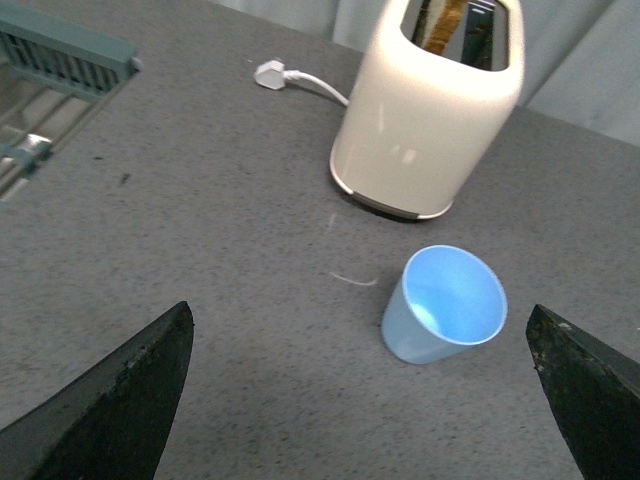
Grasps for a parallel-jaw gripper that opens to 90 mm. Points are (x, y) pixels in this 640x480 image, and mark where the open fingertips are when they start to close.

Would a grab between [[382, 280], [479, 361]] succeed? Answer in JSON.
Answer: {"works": true}

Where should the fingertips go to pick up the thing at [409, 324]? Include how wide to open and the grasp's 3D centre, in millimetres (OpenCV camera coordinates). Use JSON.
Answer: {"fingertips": [[394, 267], [486, 352]], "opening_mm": 90, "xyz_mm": [90, 47, 301]}

